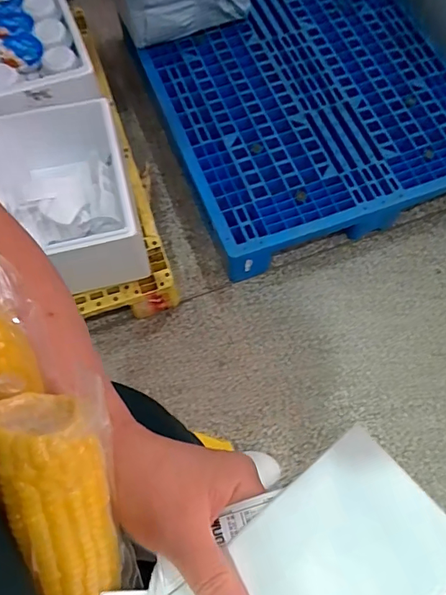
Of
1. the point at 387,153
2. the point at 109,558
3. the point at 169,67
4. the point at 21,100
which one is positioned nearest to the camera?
the point at 109,558

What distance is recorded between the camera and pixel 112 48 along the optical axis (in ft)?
5.886

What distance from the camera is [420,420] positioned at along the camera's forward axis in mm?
1239

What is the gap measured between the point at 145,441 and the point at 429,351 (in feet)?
4.213

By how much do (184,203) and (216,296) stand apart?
1.103 feet

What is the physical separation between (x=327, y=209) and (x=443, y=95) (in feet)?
2.010

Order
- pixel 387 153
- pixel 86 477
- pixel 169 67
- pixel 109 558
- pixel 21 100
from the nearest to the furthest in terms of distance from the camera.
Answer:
pixel 86 477 → pixel 109 558 → pixel 21 100 → pixel 387 153 → pixel 169 67

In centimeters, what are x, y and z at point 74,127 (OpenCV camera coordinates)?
(-38.6, -44.4, 126.2)

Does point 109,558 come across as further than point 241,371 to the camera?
No

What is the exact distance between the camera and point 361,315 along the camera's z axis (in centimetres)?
137.5

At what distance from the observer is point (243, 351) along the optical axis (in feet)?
4.394

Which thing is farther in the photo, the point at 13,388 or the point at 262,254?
the point at 262,254

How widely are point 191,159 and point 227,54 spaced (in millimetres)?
373

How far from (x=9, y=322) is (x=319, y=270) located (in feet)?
4.239

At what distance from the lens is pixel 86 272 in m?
1.721

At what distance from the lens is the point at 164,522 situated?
0.688 ft

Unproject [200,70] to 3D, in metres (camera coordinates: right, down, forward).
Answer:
(-0.069, -0.729, 1.542)

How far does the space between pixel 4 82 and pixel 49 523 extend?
136.3cm

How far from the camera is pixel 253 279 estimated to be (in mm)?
1419

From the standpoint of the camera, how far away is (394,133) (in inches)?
57.51

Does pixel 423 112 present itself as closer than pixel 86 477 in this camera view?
No

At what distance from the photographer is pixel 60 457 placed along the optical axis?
0.577 ft

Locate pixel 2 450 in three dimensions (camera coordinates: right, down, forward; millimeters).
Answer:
(-84, 59, 174)
